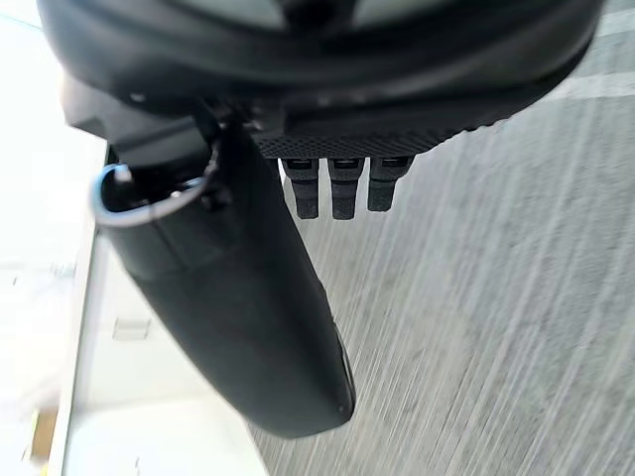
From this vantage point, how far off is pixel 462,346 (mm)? 675 mm
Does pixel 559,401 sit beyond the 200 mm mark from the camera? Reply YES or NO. YES
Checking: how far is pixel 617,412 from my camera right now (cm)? 45.6 cm
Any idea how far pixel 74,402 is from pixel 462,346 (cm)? 148.0 cm
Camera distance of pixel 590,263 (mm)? 513 mm
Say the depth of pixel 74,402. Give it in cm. 120.4 cm
